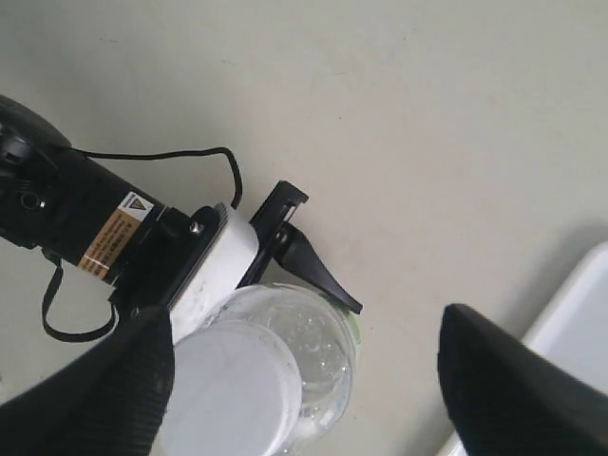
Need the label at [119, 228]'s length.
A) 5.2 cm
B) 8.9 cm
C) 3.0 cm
A) 5.2 cm
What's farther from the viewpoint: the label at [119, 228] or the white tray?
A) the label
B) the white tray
B) the white tray
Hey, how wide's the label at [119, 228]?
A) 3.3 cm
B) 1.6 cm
B) 1.6 cm
